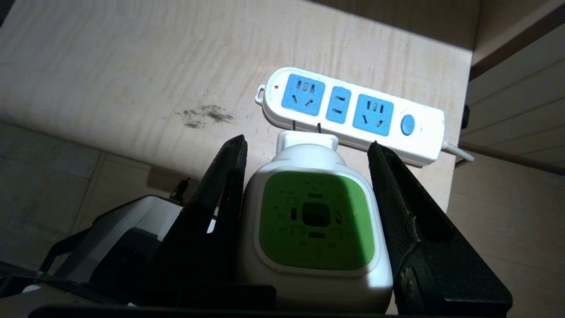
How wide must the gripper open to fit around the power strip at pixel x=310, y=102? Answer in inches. 2.2 inches.
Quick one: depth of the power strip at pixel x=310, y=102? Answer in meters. 0.258 meters.
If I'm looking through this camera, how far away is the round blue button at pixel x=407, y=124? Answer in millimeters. 256 millimeters.
